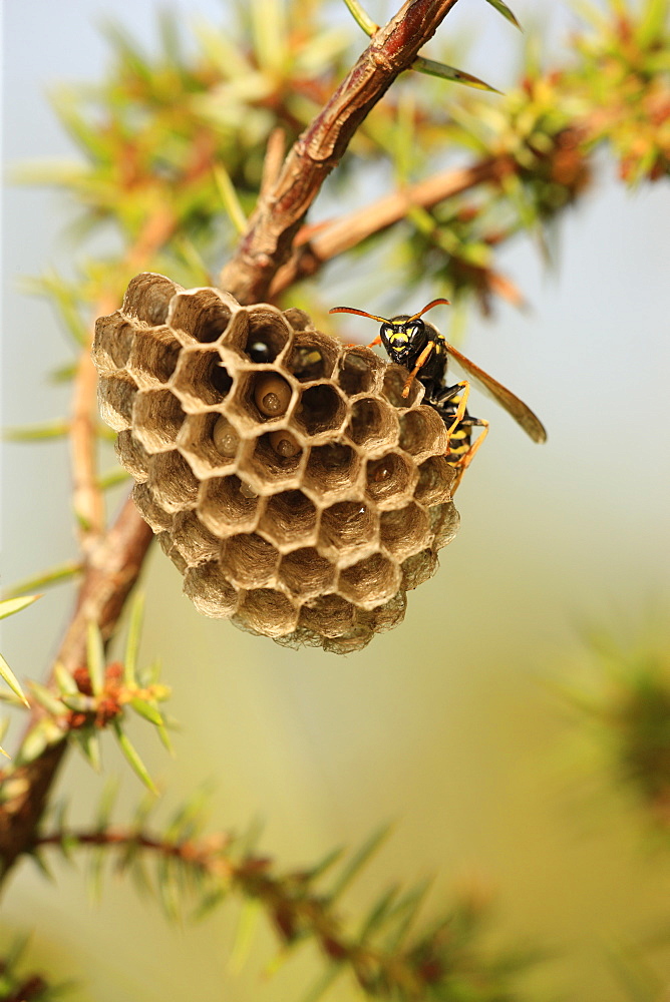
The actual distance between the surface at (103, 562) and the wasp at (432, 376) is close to 3 centimetres.
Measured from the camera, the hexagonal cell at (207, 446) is 8 centimetres away.
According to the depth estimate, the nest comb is 8 centimetres from the camera.
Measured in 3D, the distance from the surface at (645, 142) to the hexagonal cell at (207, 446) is 5 centimetres.
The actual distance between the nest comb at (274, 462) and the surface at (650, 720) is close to 6 centimetres.
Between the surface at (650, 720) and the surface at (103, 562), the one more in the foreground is the surface at (103, 562).
